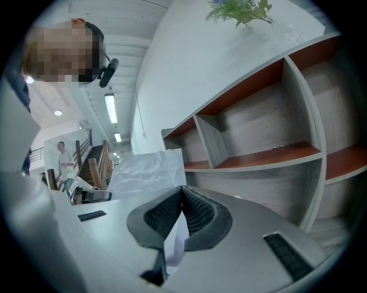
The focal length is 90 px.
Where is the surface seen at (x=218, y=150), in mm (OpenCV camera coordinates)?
(138, 19, 324)

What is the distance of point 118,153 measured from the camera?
390.6 cm

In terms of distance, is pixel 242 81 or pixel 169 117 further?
pixel 169 117

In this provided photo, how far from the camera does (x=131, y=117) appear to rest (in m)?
2.58

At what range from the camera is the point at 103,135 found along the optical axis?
2.85 metres

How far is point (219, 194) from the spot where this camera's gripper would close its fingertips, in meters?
0.05

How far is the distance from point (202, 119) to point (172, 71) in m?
0.54

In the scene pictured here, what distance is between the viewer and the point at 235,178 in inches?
13.56

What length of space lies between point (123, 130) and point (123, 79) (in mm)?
2616

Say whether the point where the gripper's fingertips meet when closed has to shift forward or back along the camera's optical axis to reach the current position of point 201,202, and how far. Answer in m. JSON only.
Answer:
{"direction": "back", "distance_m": 0.032}

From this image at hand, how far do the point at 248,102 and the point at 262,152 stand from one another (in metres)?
0.18

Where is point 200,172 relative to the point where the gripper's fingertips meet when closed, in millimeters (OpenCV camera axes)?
(115, 115, 409)

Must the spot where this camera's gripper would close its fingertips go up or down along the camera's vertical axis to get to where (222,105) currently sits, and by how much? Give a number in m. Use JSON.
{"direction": "up", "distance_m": 0.198}

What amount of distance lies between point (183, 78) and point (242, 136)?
0.48 meters

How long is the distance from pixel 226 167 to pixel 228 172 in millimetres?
156

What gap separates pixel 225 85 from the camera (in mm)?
296

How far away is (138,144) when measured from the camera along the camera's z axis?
2285mm

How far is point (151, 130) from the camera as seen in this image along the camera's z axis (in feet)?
3.62

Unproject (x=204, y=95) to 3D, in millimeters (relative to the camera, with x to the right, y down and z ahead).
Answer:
(104, -247, 390)

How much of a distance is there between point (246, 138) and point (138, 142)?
7.615 feet

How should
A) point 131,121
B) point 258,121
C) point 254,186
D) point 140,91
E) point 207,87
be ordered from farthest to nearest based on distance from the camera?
point 131,121 → point 140,91 → point 207,87 → point 254,186 → point 258,121

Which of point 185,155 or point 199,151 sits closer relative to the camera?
point 199,151

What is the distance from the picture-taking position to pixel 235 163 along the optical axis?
0.25 metres

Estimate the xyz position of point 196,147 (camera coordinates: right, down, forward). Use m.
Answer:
(0.080, 0.008, 0.506)

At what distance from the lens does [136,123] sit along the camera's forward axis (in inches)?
76.04

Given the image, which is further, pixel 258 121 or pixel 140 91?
pixel 140 91

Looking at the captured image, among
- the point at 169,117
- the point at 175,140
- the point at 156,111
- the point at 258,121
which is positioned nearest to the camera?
the point at 258,121
